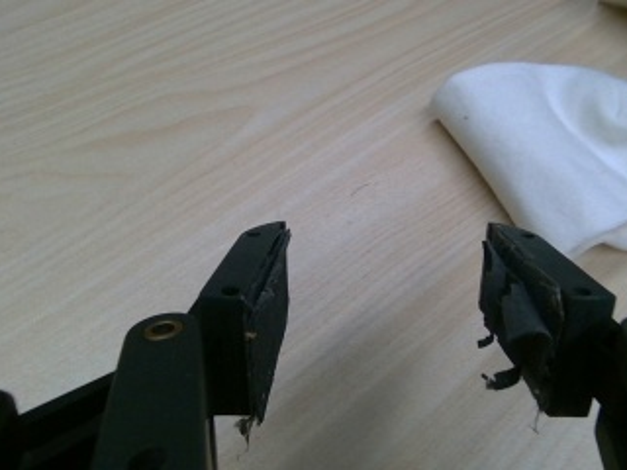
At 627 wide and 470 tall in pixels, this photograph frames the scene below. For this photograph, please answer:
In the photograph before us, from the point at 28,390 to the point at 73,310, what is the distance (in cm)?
2.4

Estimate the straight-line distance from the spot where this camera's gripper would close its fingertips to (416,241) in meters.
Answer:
0.039

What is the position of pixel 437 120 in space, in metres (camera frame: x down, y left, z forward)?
(-0.049, -0.054, 0.179)

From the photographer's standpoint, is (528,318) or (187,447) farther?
(528,318)

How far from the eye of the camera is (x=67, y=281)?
0.461 ft

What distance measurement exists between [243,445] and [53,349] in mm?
62

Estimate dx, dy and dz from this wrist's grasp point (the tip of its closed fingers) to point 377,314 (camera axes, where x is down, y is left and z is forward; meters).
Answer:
(0.018, -0.001, 0.021)

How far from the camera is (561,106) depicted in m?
0.158

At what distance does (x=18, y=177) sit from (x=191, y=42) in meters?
0.095

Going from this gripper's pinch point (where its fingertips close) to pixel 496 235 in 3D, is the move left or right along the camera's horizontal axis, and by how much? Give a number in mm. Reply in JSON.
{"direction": "right", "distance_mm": 21}

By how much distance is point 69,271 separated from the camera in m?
0.142

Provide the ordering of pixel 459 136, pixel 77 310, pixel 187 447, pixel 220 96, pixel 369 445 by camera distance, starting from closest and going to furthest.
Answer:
1. pixel 187 447
2. pixel 369 445
3. pixel 77 310
4. pixel 459 136
5. pixel 220 96

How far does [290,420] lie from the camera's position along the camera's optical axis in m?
0.117

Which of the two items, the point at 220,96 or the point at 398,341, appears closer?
the point at 398,341

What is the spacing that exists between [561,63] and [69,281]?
0.761ft

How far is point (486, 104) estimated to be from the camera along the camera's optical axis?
158 mm

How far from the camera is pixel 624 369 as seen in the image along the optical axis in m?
0.060

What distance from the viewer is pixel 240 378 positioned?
7.4cm

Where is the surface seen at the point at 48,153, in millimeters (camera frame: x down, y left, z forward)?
(-31, 99, 168)

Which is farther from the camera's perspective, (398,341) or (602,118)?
(602,118)

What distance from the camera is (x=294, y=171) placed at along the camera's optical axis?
0.537 feet

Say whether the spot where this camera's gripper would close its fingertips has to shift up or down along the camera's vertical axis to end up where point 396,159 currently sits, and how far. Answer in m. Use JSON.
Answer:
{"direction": "up", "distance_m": 0.037}

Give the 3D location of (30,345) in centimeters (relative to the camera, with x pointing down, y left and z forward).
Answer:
(3.2, 8.1, 13.0)

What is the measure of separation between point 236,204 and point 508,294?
101 millimetres

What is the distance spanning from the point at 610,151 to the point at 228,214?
0.141 m

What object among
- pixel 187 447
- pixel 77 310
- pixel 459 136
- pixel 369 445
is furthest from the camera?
pixel 459 136

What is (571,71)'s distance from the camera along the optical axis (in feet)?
0.557
